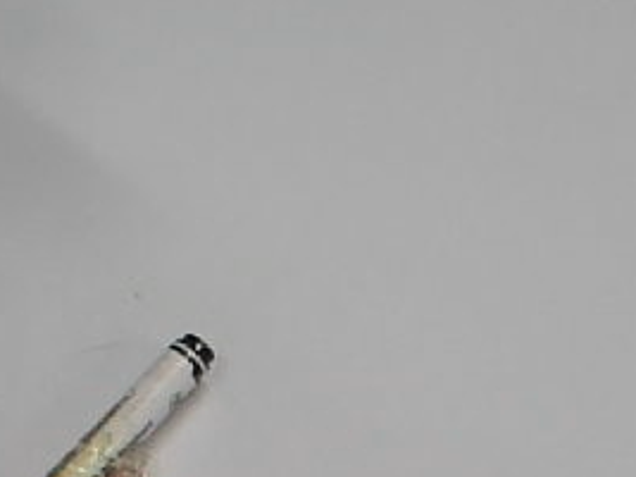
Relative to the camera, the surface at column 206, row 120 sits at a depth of 47.7 centimetres.
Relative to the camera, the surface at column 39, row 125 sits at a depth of 48.9 centimetres.
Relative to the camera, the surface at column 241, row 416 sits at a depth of 39.2 centimetres.
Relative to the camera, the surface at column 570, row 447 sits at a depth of 36.9 centimetres.
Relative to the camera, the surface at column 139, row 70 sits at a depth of 50.0 centimetres.
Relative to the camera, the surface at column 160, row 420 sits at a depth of 38.9 centimetres.
